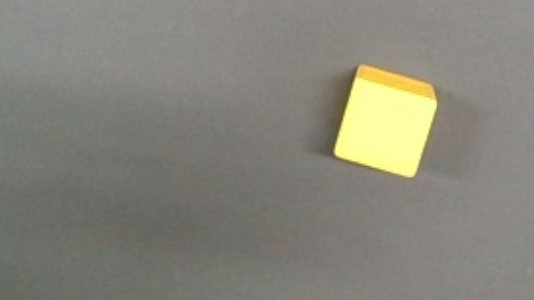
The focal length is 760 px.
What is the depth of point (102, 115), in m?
0.502
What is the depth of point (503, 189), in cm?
50.2
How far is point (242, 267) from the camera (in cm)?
51.9
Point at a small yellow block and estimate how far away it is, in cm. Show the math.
Pixel: (386, 121)
Edge pixels: (345, 109), (428, 133)
Span in pixels = √((428 − 345)² + (133 − 109)²) = 86 px
Physical span ≈ 5.0 cm
Depth = focal length × physical span / span in pixels = 760 × 5.0 / 86 = 44.2 cm
